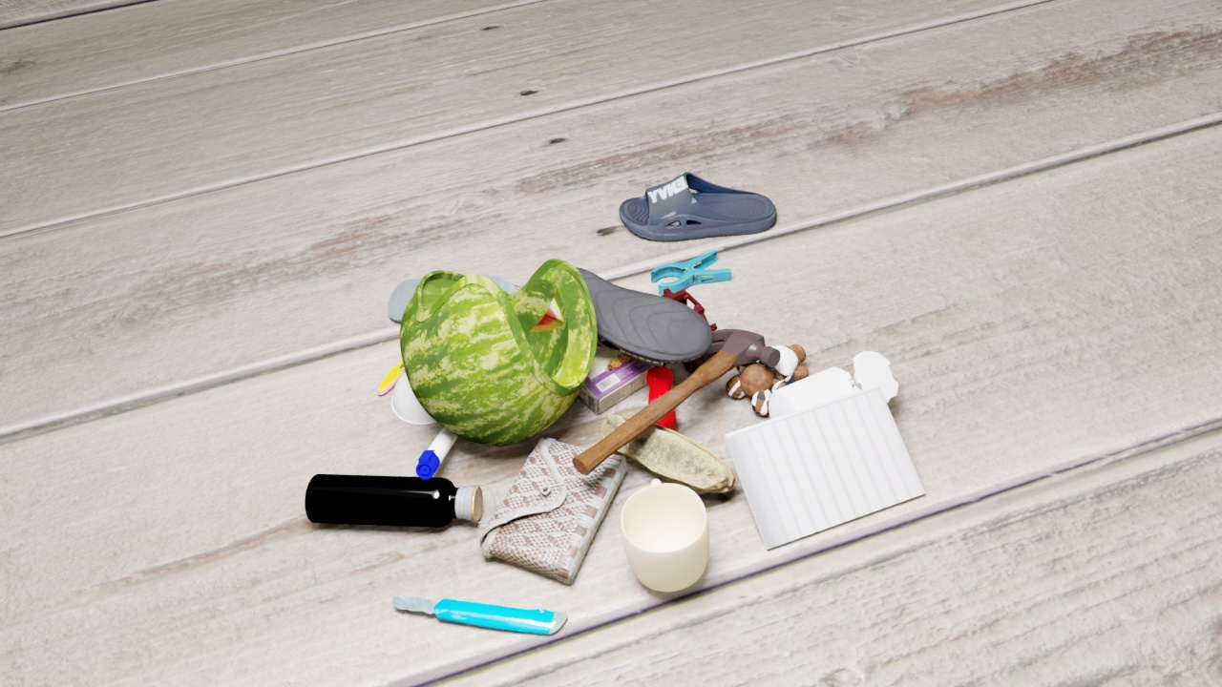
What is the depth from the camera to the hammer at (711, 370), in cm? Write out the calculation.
Edges: (573, 462), (779, 349)
Actual size across the view ≈ 29.8 cm
Apparent size = √((779 − 573)² + (462 − 349)²) = 235 px
Focal length ≈ 880 px
Depth = focal length × actual size / apparent size = 880 × 29.8 / 235 = 111.6 cm
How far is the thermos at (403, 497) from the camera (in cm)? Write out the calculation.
Edges: (304, 499), (483, 505)
Actual size across the view ≈ 22.1 cm
Apparent size = √((483 − 304)² + (505 − 499)²) = 179 px
Depth = focal length × actual size / apparent size = 880 × 22.1 / 179 = 108.6 cm
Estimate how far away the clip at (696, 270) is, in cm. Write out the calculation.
Edges: (658, 287), (731, 270)
Actual size across the view ≈ 12.0 cm
Apparent size = √((731 − 658)² + (287 − 270)²) = 75 px
Depth = focal length × actual size / apparent size = 880 × 12.0 / 75 = 140.8 cm
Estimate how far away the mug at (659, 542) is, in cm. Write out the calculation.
Edges: (665, 482), (665, 592)
Actual size across the view ≈ 12.5 cm
Apparent size = 592 − 482 = 110 px
Depth = focal length × actual size / apparent size = 880 × 12.5 / 110 = 100.0 cm
